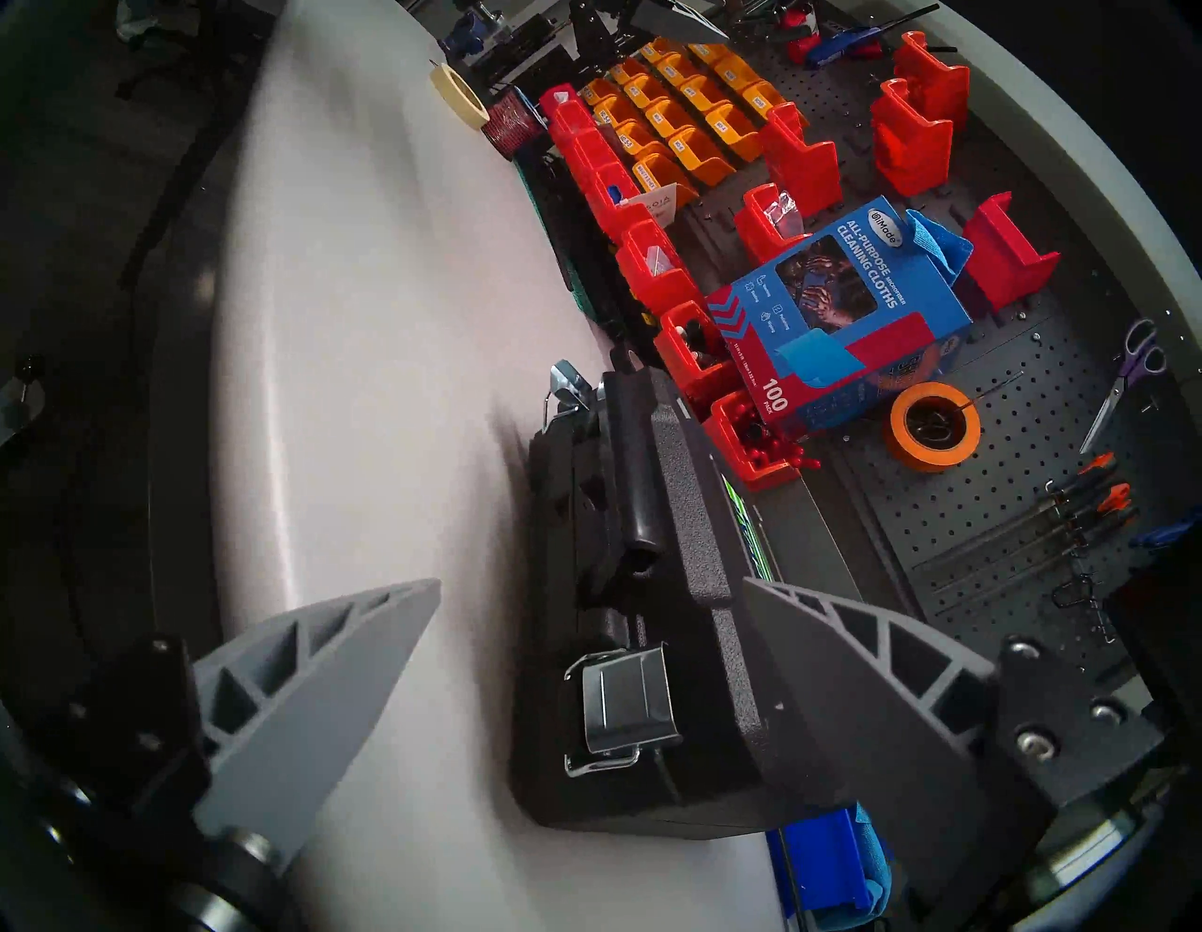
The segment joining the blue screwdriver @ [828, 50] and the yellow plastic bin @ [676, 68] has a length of 32 cm.
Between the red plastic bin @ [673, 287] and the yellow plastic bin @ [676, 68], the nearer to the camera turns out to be the red plastic bin.
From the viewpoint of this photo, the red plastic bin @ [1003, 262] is 46 cm away.
